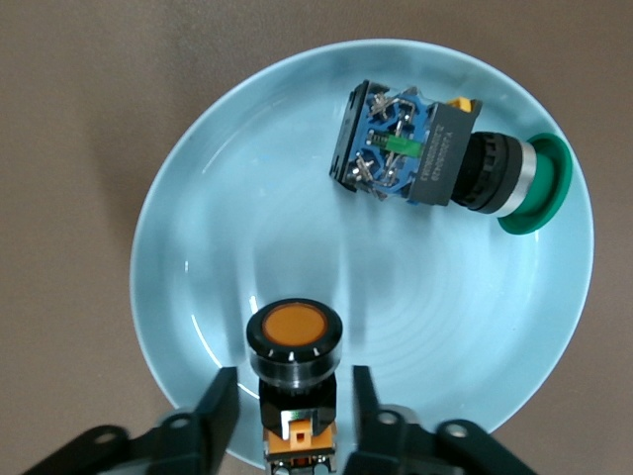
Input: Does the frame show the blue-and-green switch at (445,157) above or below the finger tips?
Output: above
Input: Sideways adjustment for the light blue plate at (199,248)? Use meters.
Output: 0.037m to the left
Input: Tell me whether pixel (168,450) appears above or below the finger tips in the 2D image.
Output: below
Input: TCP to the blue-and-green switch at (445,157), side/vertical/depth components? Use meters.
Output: 0.051m to the right, then 0.093m up, then 0.032m back
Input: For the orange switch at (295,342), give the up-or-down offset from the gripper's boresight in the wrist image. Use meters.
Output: 0.029m up
